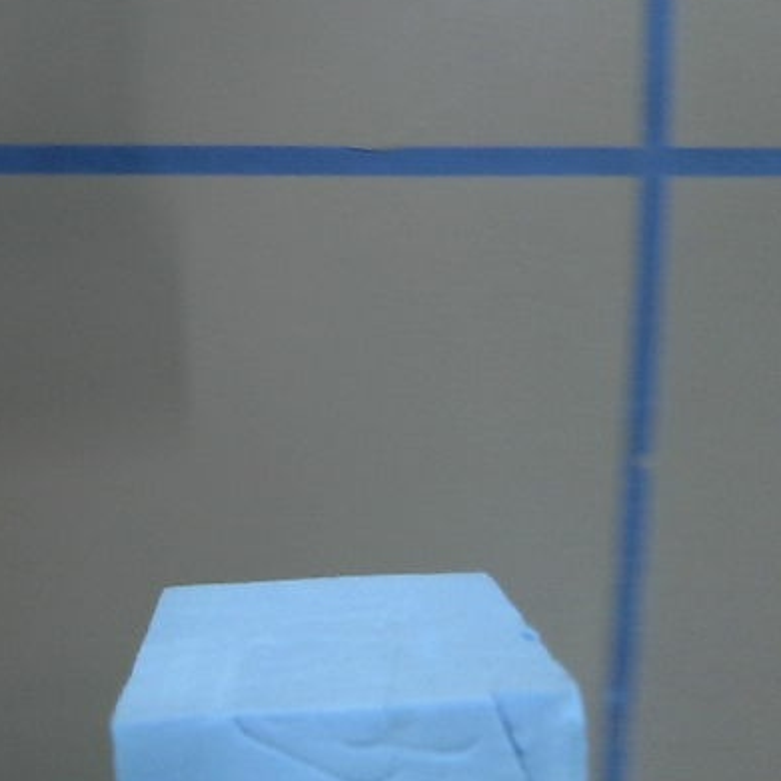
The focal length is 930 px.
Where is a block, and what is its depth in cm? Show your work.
Pixel: (224, 710)
Opposite edges: (126, 687), (576, 687)
Span in pixels = 576 - 126 = 450 px
True span ~ 6.6 cm
Distance from the camera = focal length * true span / span in pixels = 930 * 6.6 / 450 = 13.6 cm
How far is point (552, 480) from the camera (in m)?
0.312
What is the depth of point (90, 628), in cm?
31.4
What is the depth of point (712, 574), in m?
0.317
